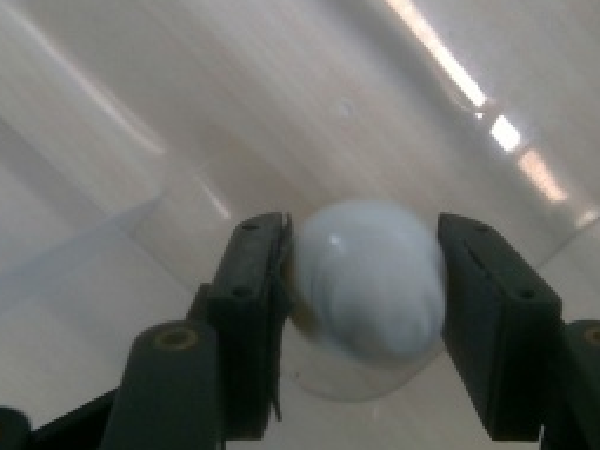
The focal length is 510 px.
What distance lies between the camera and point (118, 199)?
0.148 meters

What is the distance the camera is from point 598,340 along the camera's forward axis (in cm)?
6.9

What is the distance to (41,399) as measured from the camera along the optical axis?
0.165m

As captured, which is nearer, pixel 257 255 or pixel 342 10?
pixel 257 255

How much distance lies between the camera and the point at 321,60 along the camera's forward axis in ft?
0.448

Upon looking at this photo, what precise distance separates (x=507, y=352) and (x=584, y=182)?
0.091m

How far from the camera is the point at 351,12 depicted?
0.437 feet

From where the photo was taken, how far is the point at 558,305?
0.236 feet

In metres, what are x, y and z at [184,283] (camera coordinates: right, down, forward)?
(-0.034, 0.018, 0.154)

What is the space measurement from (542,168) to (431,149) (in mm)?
32

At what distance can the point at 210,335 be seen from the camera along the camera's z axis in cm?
7.0

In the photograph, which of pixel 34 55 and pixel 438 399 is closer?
pixel 34 55

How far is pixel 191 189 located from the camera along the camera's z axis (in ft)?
0.481

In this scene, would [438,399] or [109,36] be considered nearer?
[109,36]

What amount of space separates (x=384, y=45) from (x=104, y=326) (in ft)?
0.381

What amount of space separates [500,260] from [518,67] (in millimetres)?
75

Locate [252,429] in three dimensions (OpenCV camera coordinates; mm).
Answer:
(-7, 31, 77)

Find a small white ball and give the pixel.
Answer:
[368, 290]
